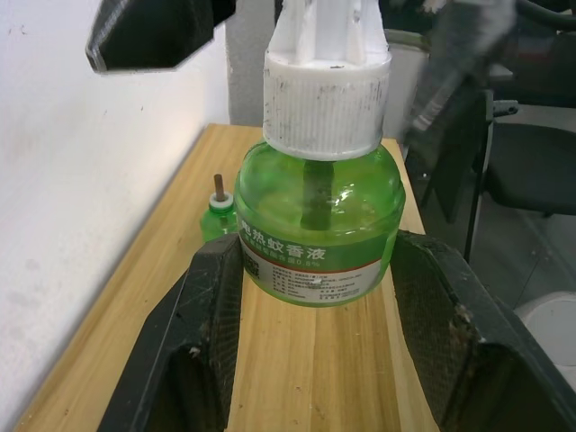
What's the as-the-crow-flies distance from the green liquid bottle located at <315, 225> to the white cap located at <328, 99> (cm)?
I get 2.5 cm.

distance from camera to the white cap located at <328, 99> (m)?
Close to 0.064 m.

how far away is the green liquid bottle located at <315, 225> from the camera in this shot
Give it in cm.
Roughly 7.4 cm.

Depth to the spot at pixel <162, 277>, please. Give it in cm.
Its depth is about 30.8 cm.

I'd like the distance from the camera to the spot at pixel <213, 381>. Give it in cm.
6.0 cm from the camera.

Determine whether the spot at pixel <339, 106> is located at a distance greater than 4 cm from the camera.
yes

